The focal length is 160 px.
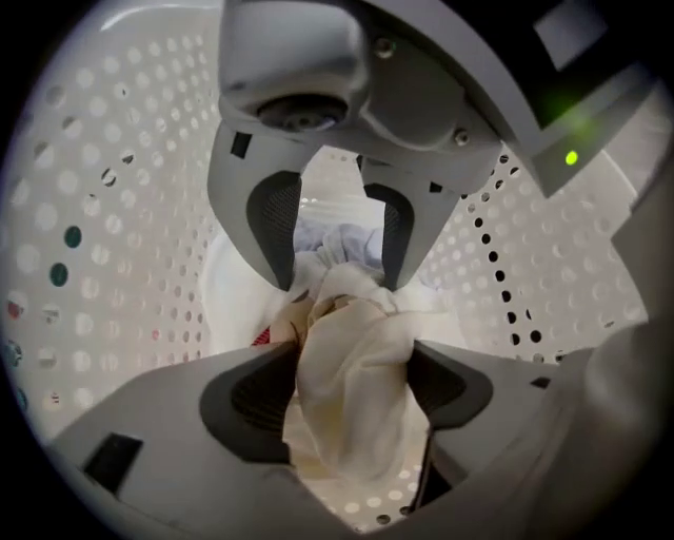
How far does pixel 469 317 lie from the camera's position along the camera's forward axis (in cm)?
18.7

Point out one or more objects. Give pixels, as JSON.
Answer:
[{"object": "bunched cream cloth", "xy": [353, 359]}]
